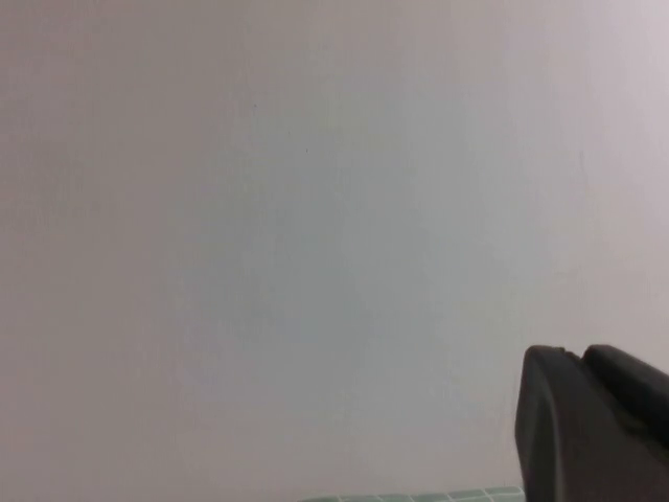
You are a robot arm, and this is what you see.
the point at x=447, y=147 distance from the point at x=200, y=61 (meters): 0.304
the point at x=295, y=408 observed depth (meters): 0.762
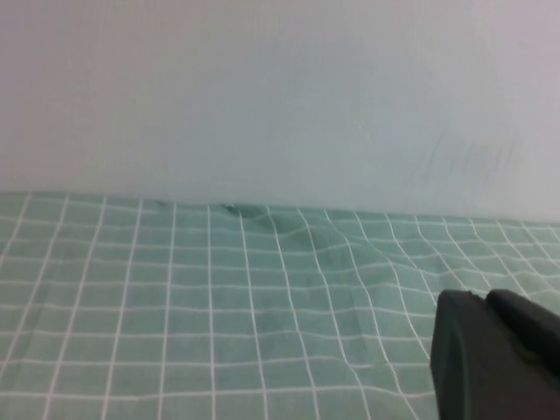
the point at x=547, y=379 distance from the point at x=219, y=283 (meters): 0.561
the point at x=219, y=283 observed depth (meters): 0.628
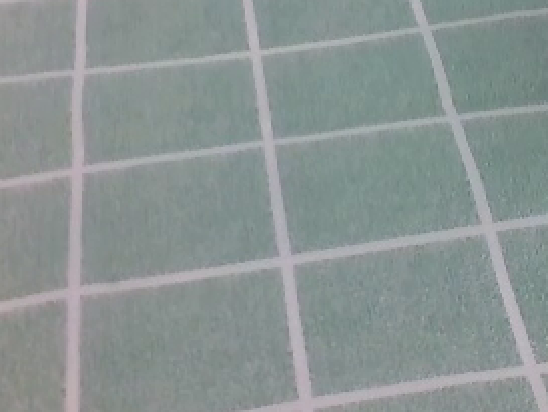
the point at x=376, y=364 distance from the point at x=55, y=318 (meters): 0.074
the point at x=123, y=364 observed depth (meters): 0.271
